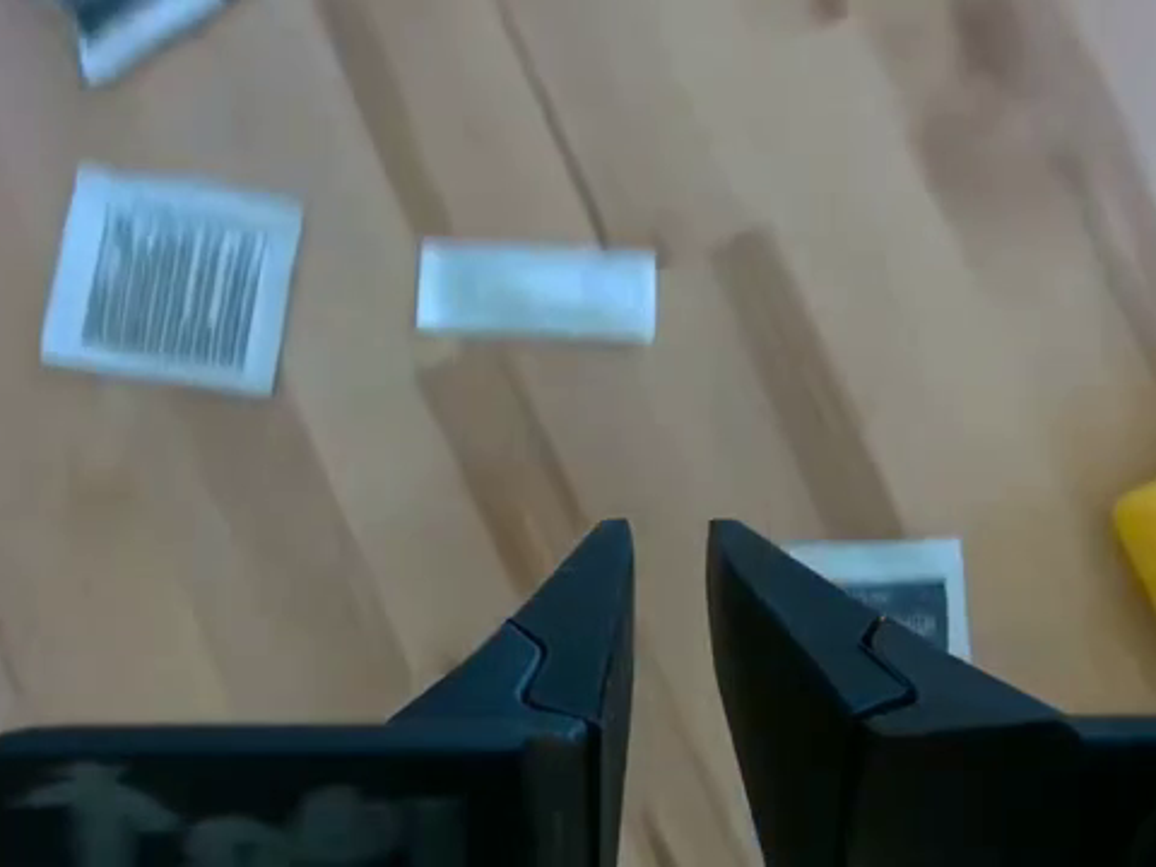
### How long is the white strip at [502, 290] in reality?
6.0 cm

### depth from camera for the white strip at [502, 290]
20.2 cm

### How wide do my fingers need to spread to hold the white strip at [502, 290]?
2.3 cm

